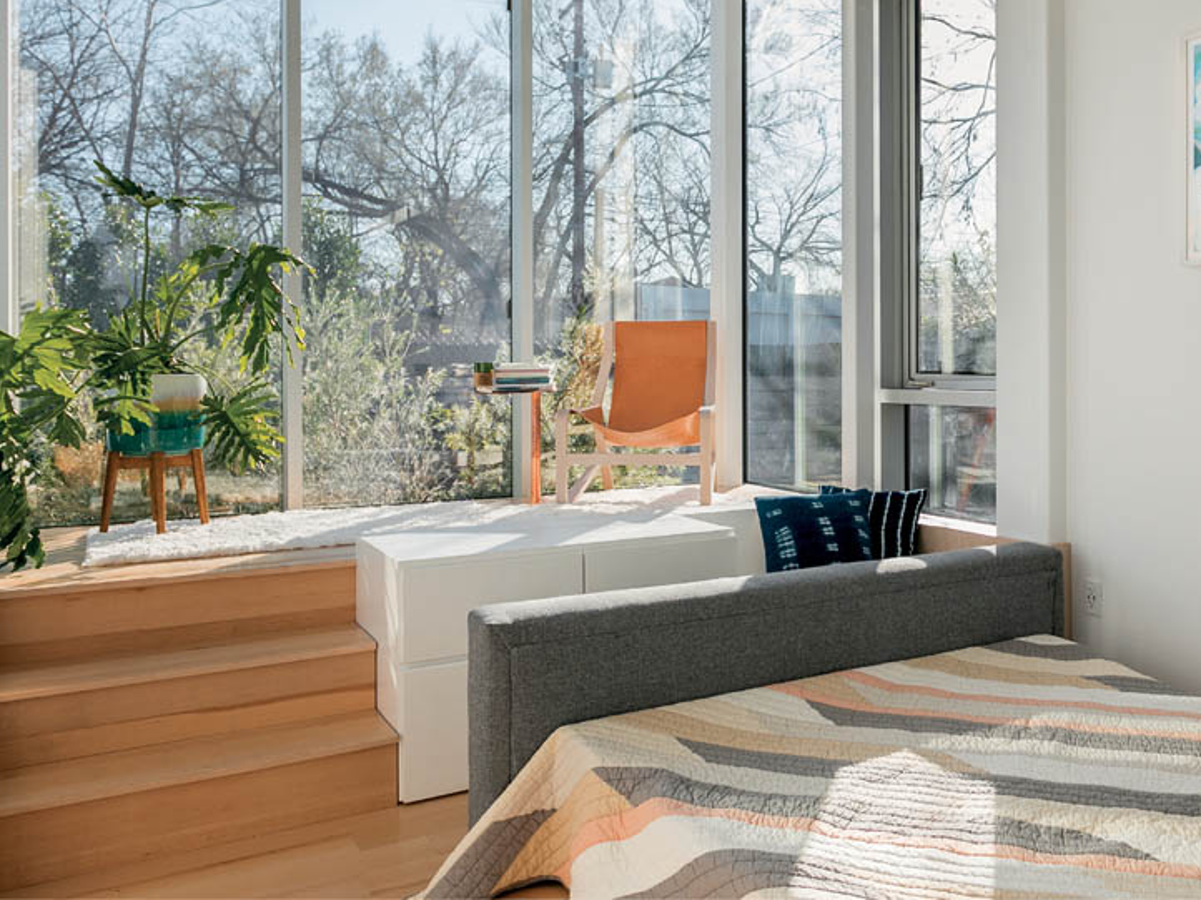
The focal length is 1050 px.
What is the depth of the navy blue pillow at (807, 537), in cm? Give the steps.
Endpoints: (760, 532), (871, 532)
Actual size ≈ 34.1 cm
Apparent size = 871 − 760 = 111 px
Distance from the camera = focal length × actual size / apparent size = 1050 × 34.1 / 111 = 322.6 cm
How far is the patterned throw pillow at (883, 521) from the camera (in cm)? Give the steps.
Endpoints: (819, 492), (927, 496)
Actual size ≈ 35.0 cm
Apparent size = √((927 − 819)² + (496 − 492)²) = 108 px
Distance from the camera = focal length × actual size / apparent size = 1050 × 35.0 / 108 = 340.3 cm
